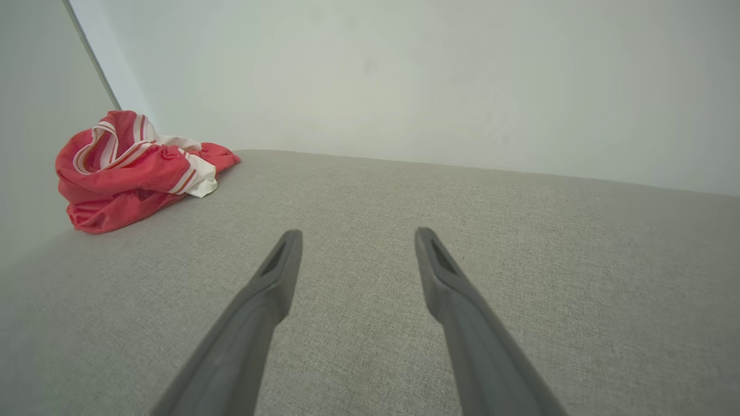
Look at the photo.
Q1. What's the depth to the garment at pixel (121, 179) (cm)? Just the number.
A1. 33.6

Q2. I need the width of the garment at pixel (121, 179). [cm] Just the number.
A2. 20.2

